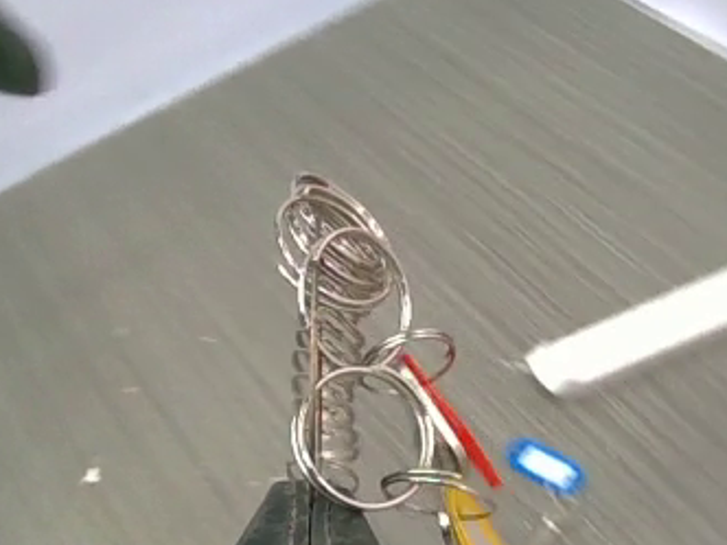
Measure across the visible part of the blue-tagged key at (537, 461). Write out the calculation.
Actual size ≈ 4.9 cm
Edges: (509, 446), (582, 487)
Size in the image = √((582 − 509)² + (487 − 446)²) = 84 px
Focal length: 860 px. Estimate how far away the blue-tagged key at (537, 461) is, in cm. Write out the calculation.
Depth = focal length × actual size / size in the image = 860 × 4.9 / 84 = 50.2 cm
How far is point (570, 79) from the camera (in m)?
0.72
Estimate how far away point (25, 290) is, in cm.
68.1
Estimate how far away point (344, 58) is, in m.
0.79
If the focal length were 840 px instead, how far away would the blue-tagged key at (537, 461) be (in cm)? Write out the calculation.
Depth = focal length × actual size / size in the image = 840 × 4.9 / 84 = 49.0 cm
